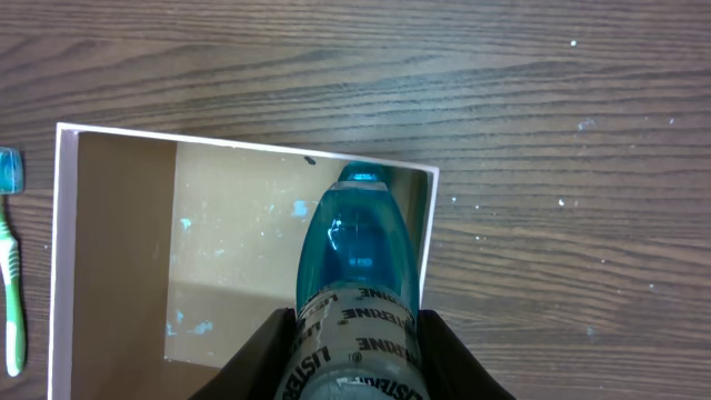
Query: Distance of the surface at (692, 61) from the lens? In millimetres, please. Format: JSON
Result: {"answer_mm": 243}
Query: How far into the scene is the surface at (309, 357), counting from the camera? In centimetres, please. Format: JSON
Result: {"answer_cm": 7.2}
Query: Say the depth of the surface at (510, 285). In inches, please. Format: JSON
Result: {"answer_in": 10.6}
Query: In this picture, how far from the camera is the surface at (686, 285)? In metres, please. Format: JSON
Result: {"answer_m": 0.258}
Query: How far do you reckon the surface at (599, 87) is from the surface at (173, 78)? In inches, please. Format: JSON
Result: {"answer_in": 12.2}
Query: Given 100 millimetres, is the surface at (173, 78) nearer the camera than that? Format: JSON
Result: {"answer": false}
